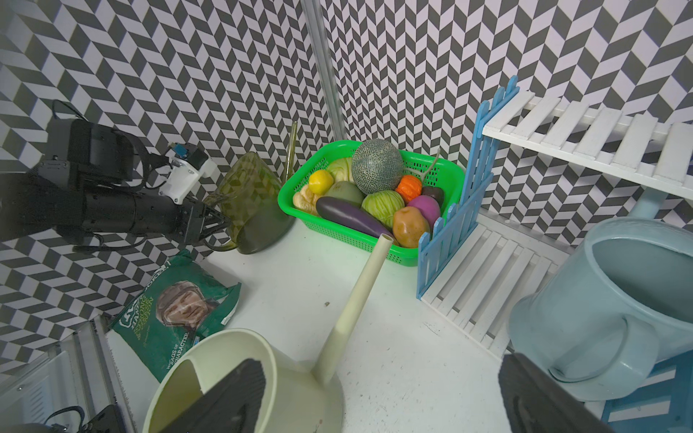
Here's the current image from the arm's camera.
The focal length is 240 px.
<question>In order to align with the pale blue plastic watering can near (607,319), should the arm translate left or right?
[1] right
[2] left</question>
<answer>[1]</answer>
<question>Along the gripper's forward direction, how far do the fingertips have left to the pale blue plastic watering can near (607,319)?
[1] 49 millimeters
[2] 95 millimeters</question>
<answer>[2]</answer>
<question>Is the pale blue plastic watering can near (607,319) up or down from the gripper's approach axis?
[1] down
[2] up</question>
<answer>[1]</answer>
